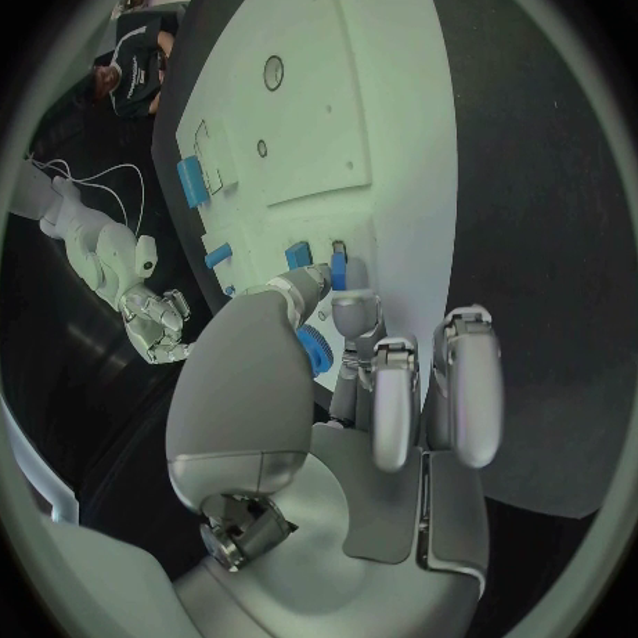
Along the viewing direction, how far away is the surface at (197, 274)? About 55.2 cm.
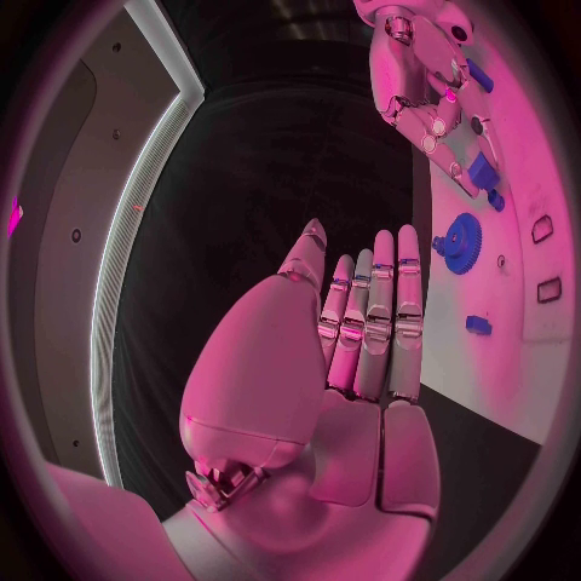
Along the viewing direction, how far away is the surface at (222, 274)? About 61.6 cm.
